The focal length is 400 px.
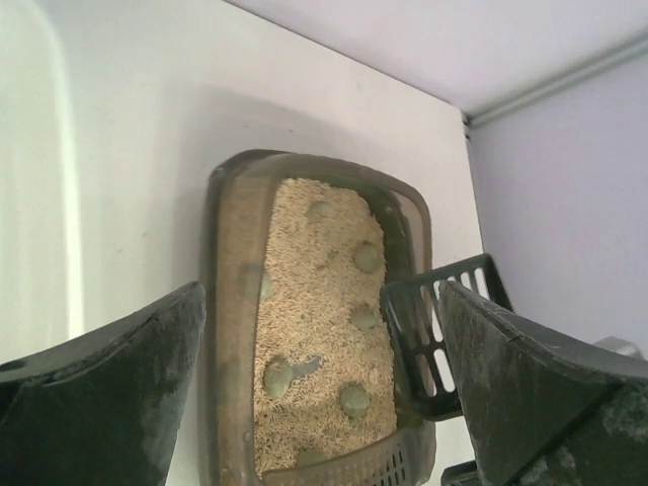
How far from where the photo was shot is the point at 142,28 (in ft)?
1.241

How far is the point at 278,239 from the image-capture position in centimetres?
40.9

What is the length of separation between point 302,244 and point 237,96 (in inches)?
7.04

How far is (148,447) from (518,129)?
83.0 cm

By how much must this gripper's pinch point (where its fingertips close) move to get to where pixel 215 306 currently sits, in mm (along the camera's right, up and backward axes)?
(-86, -31, -160)

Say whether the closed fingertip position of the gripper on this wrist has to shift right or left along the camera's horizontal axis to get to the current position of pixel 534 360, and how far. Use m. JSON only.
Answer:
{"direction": "right", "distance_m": 0.046}

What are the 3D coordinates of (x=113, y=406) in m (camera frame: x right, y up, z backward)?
(-0.047, -0.036, -0.086)

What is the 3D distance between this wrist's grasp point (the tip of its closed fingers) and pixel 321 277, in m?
0.300

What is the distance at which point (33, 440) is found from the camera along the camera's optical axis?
0.207 ft

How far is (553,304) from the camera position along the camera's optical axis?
70.6 centimetres

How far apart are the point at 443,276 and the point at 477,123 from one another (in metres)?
0.613

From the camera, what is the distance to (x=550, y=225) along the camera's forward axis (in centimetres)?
71.5

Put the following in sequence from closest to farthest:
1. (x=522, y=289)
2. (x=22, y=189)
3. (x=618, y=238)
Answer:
(x=22, y=189)
(x=618, y=238)
(x=522, y=289)

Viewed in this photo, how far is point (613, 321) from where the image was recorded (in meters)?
0.637

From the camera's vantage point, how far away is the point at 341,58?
56.3cm

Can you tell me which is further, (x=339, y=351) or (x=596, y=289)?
(x=596, y=289)

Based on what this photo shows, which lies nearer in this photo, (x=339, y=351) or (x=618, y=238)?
(x=339, y=351)

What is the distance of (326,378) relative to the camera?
17.08 inches

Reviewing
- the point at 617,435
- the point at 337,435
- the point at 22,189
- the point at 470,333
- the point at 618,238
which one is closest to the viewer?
the point at 617,435

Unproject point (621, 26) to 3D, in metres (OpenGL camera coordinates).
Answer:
(0.440, 0.325, -0.585)

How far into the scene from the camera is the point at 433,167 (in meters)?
0.663

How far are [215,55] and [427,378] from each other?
0.390 meters

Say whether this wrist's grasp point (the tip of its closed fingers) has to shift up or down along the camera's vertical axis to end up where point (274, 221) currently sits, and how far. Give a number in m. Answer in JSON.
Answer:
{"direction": "up", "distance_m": 0.041}

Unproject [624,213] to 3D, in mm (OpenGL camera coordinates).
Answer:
(481, 50, -631)

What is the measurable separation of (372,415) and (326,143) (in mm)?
336

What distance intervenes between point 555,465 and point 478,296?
0.055 meters

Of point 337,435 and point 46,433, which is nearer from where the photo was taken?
point 46,433
